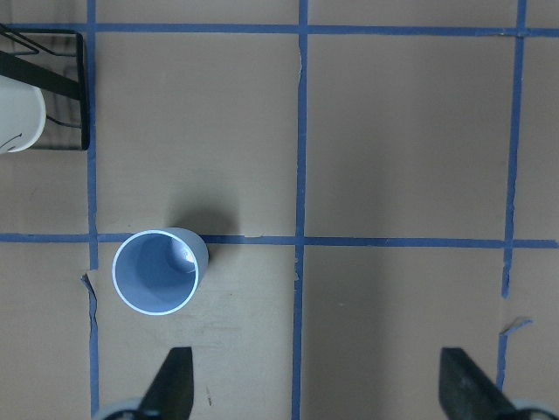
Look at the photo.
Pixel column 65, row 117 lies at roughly 457 millimeters from the camera.
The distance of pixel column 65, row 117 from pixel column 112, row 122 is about 52 millimeters.
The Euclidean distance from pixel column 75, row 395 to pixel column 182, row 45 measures 433 millimeters.
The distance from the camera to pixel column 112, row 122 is 464 millimeters.
